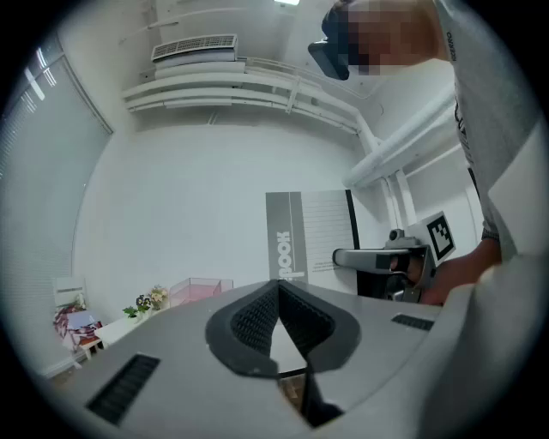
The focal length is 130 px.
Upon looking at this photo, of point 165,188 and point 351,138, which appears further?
point 351,138

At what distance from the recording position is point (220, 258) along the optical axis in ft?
2.993

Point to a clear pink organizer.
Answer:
(199, 292)

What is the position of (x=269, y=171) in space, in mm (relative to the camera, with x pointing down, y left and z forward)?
(-448, 55, 1218)

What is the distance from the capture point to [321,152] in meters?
1.457

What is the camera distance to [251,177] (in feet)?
3.792

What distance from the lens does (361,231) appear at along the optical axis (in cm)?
126.8

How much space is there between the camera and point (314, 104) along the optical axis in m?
1.243

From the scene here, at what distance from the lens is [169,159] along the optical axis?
1.029m

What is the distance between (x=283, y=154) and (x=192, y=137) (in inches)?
40.63

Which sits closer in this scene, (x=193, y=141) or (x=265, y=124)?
(x=193, y=141)

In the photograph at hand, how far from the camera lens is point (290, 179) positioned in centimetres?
124.0

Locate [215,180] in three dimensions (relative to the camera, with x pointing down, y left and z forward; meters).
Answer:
(-0.326, 0.532, 1.074)

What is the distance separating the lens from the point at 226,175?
1.110 metres

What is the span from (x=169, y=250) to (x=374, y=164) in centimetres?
193.8

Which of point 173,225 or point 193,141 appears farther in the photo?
point 193,141

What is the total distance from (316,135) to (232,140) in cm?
107.7

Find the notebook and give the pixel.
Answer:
(309, 241)

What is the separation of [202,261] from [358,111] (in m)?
2.203
